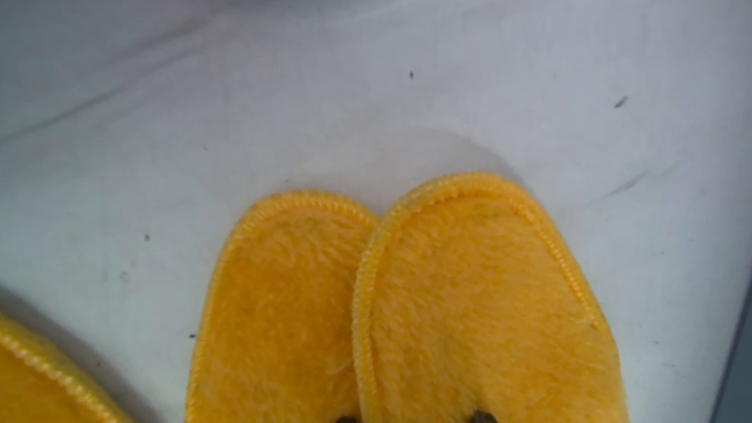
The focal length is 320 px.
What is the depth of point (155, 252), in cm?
8.4
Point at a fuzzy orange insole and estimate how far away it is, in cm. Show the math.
Location: (480, 325)
Opposite edges: (358, 379), (613, 340)
Span in pixels = √((613 - 358)² + (379 - 340)²) = 258 px
Actual span ≈ 7.7 cm
Depth = focal length × actual span / span in pixels = 320 × 7.7 / 258 = 9.6 cm
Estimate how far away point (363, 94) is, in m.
0.080
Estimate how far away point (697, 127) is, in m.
0.087
